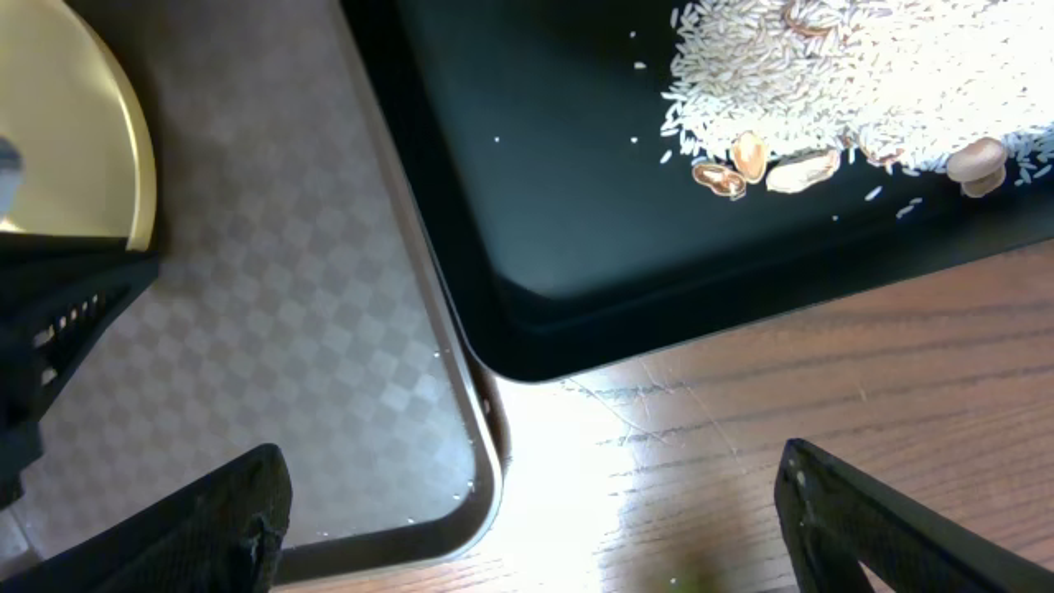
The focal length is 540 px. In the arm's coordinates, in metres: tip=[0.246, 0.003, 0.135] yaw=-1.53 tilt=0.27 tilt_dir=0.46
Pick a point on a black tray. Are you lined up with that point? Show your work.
Black tray: pixel (605, 264)
Where the gripper would land: (560, 313)
Error right in the image ~ 0.019 m
Error up in the image ~ 0.022 m
Image right, in the arm's axes = (cos(yaw), sin(yaw)) = (cos(-1.53), sin(-1.53)) = (0.041, -0.999)
Image up, in the arm's axes = (-sin(yaw), cos(yaw)) = (0.999, 0.041)
Move = error right * image right + error up * image up = 0.019 * (0.041, -0.999) + 0.022 * (0.999, 0.041) = (0.023, -0.018) m
New position = tip + move = (0.246, 0.003) + (0.023, -0.018) = (0.269, -0.015) m
Length of the move = sqrt(0.023**2 + (-0.018)**2) = 0.029 m
Lined up (within 0.02 m)? 0.029 >= 0.02, so no
